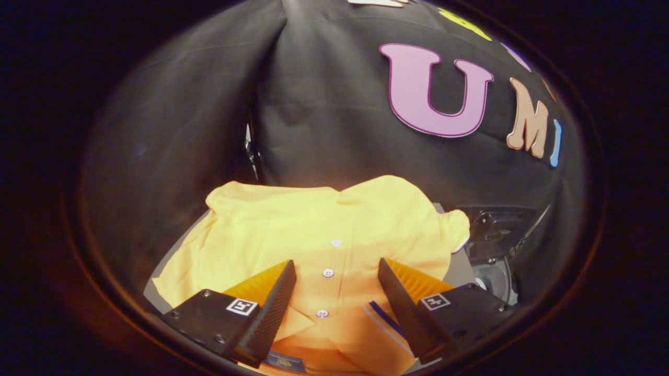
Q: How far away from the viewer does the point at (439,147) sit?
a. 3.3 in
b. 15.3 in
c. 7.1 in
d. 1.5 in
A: b
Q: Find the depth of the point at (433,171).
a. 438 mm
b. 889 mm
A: a
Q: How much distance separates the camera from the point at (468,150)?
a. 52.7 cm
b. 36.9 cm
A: b
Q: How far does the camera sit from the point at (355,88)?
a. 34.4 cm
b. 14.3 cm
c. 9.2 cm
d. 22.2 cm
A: a
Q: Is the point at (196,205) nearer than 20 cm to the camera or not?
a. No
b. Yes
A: a
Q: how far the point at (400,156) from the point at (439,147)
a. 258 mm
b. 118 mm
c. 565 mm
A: b
